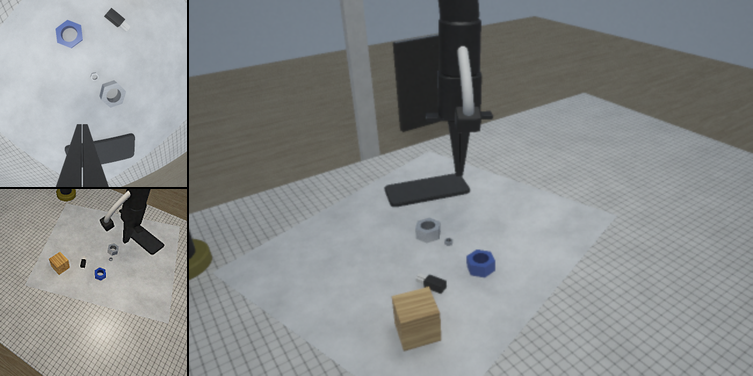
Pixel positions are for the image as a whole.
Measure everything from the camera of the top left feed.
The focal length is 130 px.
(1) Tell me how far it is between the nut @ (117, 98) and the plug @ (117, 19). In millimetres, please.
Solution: 132 millimetres
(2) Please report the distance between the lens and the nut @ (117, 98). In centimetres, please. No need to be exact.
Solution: 23 centimetres
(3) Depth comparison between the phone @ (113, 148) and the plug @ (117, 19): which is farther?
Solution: the phone
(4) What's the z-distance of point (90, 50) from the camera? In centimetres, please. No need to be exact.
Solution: 21 centimetres
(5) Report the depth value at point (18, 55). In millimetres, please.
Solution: 198 millimetres
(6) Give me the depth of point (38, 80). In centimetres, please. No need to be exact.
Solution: 22 centimetres
